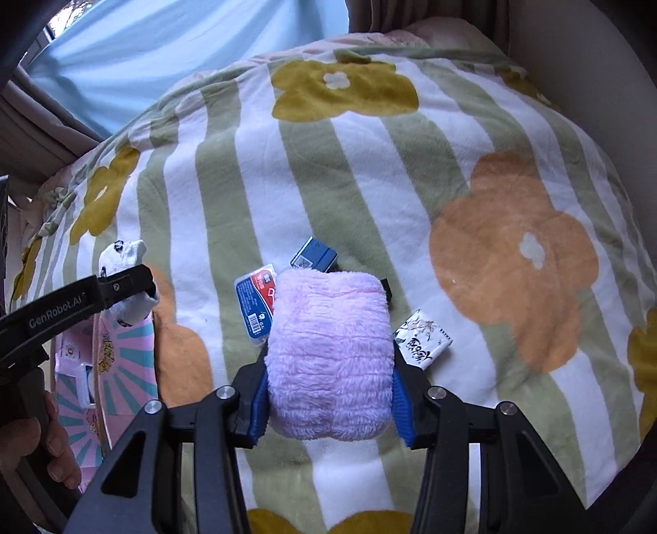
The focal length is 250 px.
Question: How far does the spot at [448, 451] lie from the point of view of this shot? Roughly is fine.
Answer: around 50 millimeters

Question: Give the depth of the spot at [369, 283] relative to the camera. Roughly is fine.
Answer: around 112 millimeters

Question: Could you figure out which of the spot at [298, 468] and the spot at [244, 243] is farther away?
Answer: the spot at [244, 243]

